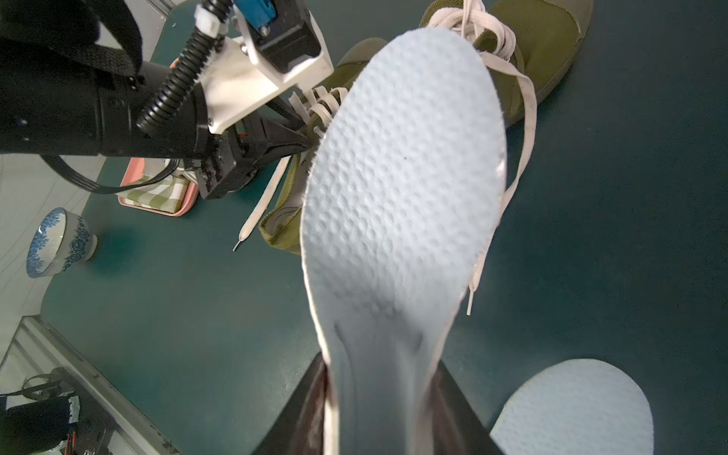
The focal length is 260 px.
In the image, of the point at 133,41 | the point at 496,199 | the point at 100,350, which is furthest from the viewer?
the point at 100,350

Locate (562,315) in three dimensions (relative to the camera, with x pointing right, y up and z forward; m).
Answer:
(0.163, -0.072, 0.215)

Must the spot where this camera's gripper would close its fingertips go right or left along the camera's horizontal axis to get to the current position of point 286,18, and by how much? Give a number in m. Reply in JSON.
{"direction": "left", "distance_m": 0.050}

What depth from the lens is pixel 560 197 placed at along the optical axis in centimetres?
23.8

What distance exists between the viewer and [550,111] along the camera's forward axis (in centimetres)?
26.0

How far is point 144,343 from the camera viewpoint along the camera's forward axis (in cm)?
38.1

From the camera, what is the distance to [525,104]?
0.761 ft

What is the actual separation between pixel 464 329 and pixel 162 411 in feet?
1.308

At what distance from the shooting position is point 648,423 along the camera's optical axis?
0.586ft

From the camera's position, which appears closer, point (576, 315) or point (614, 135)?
point (576, 315)

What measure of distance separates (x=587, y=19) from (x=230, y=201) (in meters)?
0.468

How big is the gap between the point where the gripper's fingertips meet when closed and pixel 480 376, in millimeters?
177

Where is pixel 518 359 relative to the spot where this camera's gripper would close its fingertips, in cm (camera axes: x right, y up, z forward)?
(12.8, -5.7, 12.2)

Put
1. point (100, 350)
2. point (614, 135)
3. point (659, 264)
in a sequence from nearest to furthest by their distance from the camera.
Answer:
1. point (659, 264)
2. point (614, 135)
3. point (100, 350)

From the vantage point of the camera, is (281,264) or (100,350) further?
(100,350)

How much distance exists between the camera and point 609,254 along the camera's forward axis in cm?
21.4

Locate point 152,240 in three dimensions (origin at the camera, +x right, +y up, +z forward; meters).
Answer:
(-0.372, -0.028, 0.439)

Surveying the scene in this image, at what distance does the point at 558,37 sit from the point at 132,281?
2.163 ft

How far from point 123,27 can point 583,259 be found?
35.4 cm

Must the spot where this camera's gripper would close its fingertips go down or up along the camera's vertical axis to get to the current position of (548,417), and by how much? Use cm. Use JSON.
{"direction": "down", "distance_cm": 9.0}

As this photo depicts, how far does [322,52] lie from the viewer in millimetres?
168

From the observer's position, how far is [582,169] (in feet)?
0.777

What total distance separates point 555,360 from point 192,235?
484 millimetres

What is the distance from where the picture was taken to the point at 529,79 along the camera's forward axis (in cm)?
22.1

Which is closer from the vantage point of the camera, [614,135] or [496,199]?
[496,199]

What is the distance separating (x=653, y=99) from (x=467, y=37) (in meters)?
0.179

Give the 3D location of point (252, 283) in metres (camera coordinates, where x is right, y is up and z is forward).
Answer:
(-0.152, -0.074, 0.337)
